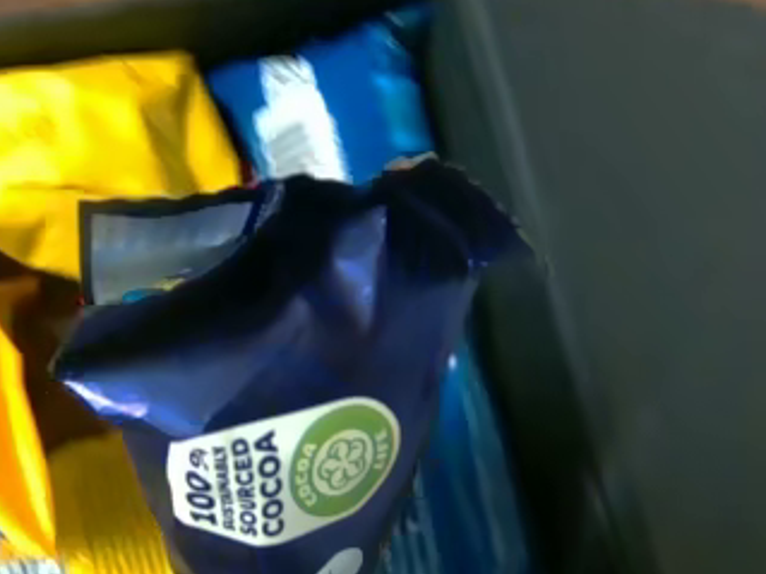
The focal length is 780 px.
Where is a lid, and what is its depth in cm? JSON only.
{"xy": [764, 171], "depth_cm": 23.0}
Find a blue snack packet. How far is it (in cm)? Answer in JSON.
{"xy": [262, 373], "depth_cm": 5.4}
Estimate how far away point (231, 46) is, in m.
0.183
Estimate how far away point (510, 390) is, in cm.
17.6
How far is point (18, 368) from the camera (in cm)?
15.4
